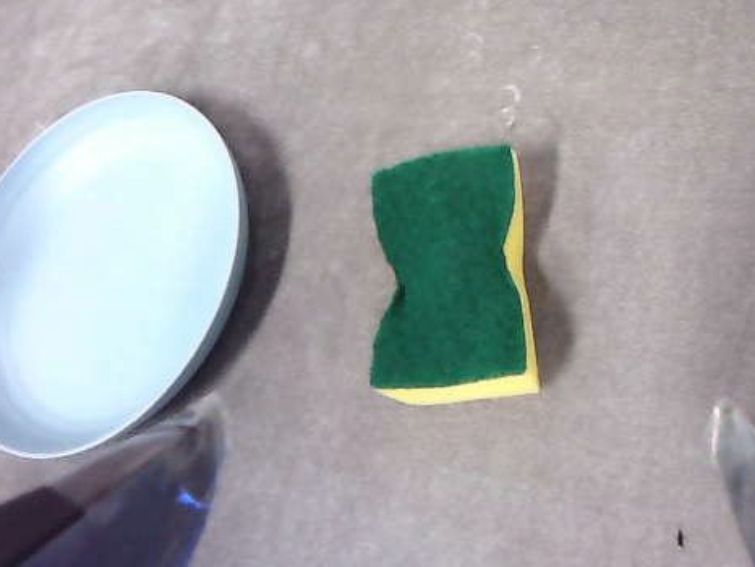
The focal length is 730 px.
To set a sponge in the same half of the image as the plate at column 101, row 264, should the robot put it in the left or right half?
Answer: Left.
If someone looks at a mirrored copy of this photo, which side, left or right, should they search for the plate at column 101, row 264?
Answer: Right.
